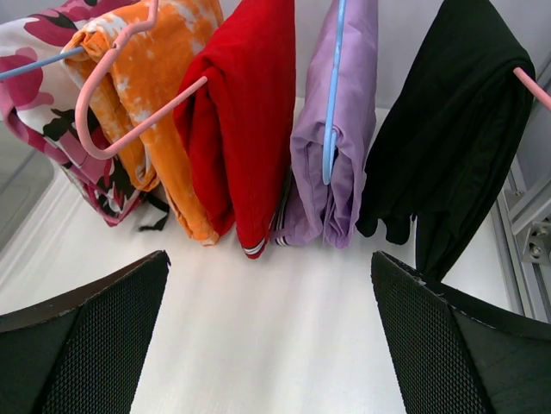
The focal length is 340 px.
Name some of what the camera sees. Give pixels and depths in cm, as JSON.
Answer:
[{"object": "red garment", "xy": [244, 112], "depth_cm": 27.6}]

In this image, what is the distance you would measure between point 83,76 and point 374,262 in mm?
277

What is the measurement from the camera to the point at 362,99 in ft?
0.82

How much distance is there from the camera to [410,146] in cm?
29.7

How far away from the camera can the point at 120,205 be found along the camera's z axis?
0.43 meters

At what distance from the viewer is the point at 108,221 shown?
0.45m

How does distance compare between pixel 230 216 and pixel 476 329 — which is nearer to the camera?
pixel 476 329

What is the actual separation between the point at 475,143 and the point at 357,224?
172mm

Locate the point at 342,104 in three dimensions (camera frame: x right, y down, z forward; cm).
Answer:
(4.4, -6.9, 22.2)

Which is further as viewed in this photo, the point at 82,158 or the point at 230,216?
the point at 230,216

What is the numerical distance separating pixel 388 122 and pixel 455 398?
1.103 feet

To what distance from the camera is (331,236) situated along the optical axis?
0.42 meters

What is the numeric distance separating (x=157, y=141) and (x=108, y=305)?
26.9 centimetres

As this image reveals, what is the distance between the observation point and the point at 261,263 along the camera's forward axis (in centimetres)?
48.8

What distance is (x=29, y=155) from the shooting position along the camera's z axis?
521 millimetres

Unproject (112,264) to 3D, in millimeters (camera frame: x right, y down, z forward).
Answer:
(-241, 80, 496)

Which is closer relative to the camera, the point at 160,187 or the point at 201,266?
the point at 201,266

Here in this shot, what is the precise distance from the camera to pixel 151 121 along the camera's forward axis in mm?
183
